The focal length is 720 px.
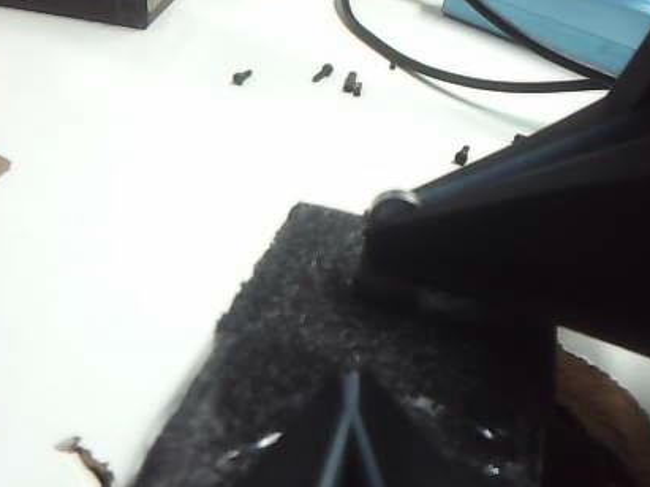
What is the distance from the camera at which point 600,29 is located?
352 mm

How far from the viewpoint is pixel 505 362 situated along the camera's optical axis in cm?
14.3

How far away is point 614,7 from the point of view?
34.3cm

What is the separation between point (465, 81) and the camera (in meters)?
0.321

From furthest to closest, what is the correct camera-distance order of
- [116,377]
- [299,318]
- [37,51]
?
1. [37,51]
2. [116,377]
3. [299,318]

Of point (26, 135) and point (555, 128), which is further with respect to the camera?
point (26, 135)

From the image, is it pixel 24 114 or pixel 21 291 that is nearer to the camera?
pixel 21 291

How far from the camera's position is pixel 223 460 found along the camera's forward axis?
12.3cm

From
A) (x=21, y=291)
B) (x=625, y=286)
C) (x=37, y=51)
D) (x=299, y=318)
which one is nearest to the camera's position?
(x=625, y=286)

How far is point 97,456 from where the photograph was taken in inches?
6.40

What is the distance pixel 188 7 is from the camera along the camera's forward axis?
0.374 meters

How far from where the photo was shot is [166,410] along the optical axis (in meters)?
0.173

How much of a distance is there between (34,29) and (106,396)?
0.224m

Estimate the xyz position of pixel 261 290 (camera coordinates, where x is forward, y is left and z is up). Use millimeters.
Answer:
(156, 14, -10)

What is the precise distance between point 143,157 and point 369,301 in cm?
13.5

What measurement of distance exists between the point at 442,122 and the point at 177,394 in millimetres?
174

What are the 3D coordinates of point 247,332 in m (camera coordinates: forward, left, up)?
(0.146, 0.016, -0.018)

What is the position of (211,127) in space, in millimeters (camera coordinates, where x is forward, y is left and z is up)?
(280, 44, 45)

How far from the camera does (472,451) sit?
0.127 metres

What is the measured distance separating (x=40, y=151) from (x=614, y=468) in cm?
20.7

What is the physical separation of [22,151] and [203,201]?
6.9cm

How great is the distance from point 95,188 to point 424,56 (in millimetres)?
189

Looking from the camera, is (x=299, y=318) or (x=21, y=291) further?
(x=21, y=291)
